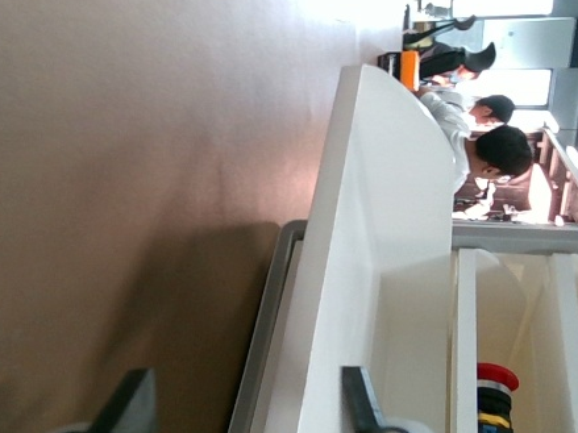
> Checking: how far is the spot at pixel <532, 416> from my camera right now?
0.363 m
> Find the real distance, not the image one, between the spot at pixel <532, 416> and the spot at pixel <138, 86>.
0.339 m
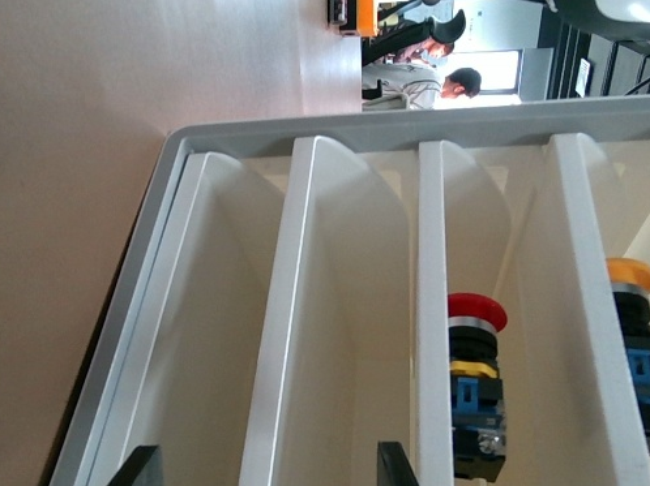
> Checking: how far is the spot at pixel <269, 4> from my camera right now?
0.513 m
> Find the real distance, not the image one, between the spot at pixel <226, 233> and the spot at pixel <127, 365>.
0.111 m
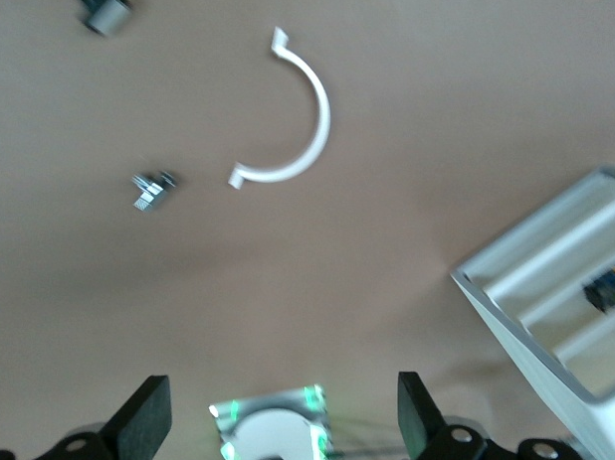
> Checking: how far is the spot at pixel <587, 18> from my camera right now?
0.490 m
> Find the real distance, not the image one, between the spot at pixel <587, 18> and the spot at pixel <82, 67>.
0.624 m
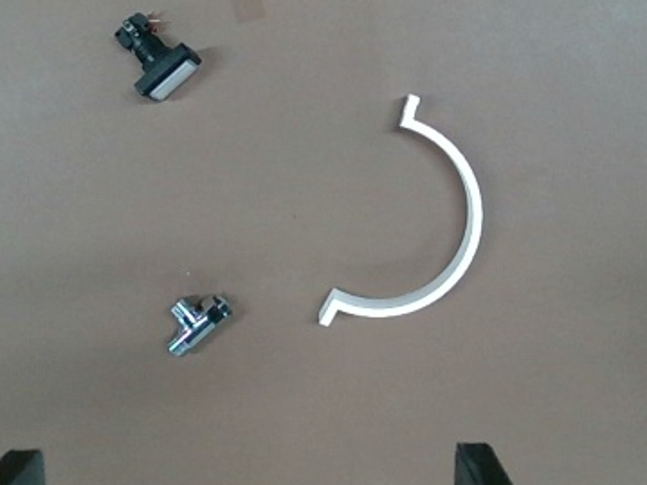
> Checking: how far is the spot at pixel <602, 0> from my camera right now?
0.531 m
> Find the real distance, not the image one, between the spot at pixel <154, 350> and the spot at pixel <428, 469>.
0.250 m
